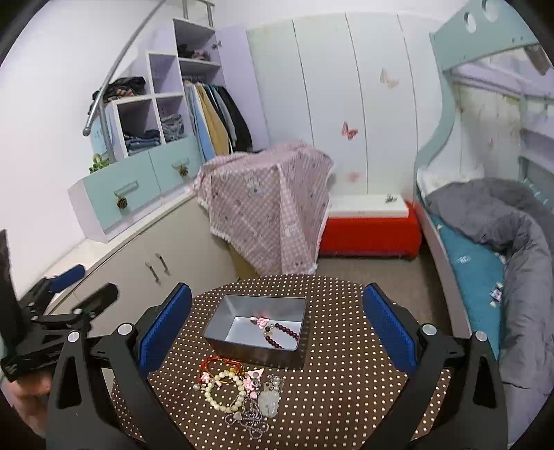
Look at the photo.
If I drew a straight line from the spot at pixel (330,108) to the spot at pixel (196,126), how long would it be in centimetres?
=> About 92.3 cm
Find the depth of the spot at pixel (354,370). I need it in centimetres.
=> About 23.9 cm
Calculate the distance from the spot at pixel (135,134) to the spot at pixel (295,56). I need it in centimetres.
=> About 119.7 cm
